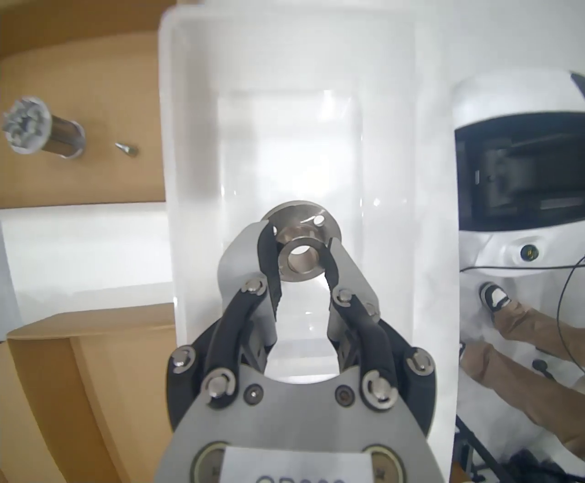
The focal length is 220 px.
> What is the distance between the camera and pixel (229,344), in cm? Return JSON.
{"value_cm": 7.3}
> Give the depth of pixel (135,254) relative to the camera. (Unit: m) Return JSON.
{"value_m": 0.276}
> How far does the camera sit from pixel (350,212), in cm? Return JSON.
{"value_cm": 27.4}
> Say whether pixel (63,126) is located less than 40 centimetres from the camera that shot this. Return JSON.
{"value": true}
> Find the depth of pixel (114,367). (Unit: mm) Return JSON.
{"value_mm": 269}
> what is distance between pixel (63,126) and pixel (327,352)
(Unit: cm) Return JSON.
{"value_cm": 40.8}
